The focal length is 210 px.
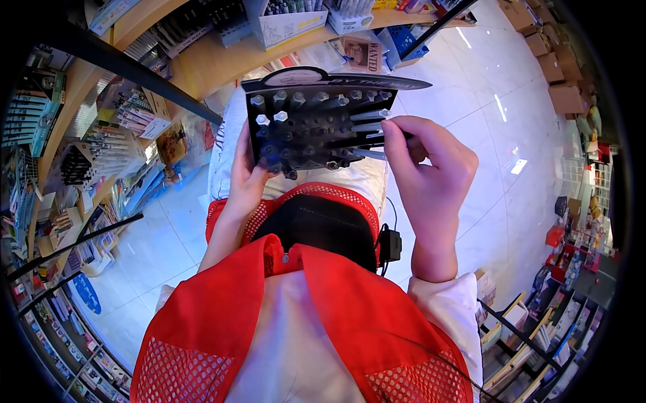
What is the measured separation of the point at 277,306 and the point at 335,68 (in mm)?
940

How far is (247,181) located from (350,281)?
18.4cm

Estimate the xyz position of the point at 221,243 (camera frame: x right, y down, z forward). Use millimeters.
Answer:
(-141, 67, 302)

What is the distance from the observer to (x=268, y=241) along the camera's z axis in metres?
0.268

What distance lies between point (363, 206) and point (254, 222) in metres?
0.219

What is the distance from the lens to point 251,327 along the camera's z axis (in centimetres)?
16.3

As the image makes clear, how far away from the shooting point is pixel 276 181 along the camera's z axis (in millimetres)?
423

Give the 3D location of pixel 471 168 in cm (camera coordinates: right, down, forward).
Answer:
(11.0, -2.2, 10.9)

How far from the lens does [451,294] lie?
0.211 meters

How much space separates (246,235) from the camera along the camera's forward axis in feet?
1.233

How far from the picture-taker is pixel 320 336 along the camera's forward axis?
0.597 ft

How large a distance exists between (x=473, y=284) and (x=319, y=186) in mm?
328

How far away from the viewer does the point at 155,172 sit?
2.307 ft

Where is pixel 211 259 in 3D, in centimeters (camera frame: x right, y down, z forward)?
(-16.5, 9.6, 30.5)

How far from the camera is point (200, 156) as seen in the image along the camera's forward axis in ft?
2.623

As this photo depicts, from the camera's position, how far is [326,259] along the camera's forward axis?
24.8cm
